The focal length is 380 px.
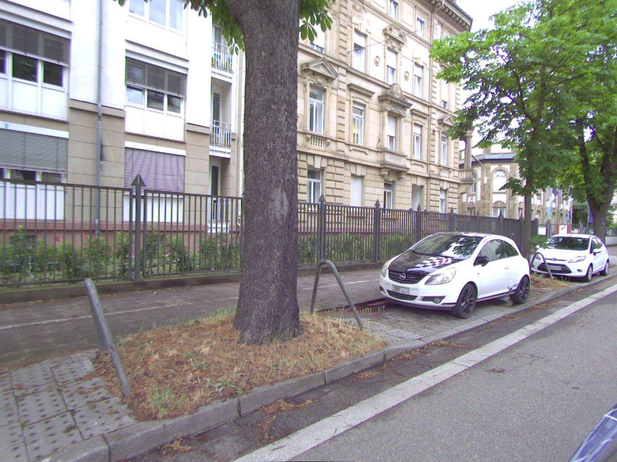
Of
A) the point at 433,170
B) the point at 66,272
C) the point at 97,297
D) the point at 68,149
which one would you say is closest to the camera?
the point at 97,297

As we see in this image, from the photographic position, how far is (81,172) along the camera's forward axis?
39.3 ft

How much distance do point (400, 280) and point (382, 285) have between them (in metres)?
0.45

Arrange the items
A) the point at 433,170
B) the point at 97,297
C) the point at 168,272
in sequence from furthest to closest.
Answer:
the point at 433,170 > the point at 168,272 > the point at 97,297

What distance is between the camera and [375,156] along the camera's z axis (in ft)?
71.7

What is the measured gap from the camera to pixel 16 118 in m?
10.9

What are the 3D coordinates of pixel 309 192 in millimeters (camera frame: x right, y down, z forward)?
(44, -1855, 19061)

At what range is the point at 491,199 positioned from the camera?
121ft

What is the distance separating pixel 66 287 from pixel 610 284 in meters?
13.9

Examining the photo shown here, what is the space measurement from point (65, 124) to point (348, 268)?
378 inches

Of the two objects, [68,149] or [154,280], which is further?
[68,149]

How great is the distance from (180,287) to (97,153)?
6.83 m

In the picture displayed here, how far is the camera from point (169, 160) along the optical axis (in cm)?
1393

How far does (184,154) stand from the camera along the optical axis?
14.3 meters

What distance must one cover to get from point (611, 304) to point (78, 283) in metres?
11.1

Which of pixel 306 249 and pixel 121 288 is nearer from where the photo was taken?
pixel 121 288

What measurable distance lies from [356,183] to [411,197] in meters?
5.12

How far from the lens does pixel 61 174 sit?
11.8 m

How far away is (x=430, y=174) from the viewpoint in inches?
1001

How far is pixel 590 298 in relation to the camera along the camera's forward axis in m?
8.88

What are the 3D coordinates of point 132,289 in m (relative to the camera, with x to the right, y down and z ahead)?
(-3.39, 1.08, 7.39)

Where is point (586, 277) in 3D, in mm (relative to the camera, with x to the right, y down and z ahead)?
(8839, 1428, 12157)

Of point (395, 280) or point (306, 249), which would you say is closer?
point (395, 280)
